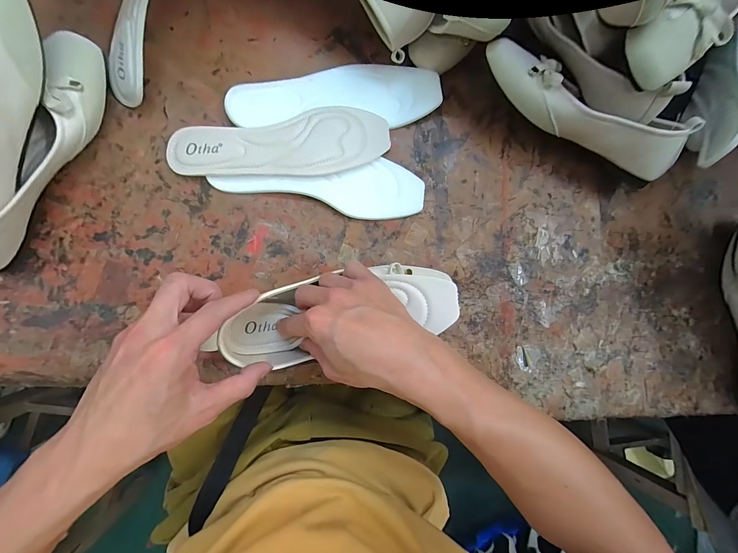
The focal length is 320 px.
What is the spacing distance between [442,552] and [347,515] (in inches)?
4.40

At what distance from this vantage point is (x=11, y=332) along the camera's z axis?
32.7 centimetres

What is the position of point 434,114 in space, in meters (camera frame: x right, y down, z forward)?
(0.081, -0.200, 0.394)

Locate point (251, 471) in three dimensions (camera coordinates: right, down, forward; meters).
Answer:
(-0.141, 0.235, 0.386)

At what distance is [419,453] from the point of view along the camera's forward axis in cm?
45.7

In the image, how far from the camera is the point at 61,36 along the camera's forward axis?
0.309 m

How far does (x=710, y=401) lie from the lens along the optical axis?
416 mm

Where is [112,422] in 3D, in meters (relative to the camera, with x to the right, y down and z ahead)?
(-0.163, 0.092, 0.203)

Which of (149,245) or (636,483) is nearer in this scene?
(149,245)

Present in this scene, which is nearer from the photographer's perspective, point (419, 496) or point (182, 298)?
point (182, 298)

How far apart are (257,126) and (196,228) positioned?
13.2cm

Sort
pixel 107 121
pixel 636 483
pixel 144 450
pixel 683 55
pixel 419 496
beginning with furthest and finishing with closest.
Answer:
pixel 636 483 > pixel 419 496 > pixel 107 121 > pixel 683 55 > pixel 144 450

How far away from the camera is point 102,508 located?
0.767 metres

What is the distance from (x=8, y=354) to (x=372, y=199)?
1.343ft

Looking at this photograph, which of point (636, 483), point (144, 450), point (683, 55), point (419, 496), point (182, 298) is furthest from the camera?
point (636, 483)

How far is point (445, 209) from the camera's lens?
389 mm

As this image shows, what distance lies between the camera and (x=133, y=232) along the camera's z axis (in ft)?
1.140

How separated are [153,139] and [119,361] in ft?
0.855

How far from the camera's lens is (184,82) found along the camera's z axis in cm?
36.1

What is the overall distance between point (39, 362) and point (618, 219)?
681 mm

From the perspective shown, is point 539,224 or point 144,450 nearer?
point 144,450

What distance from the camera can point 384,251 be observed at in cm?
38.1

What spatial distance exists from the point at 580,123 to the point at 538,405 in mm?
320
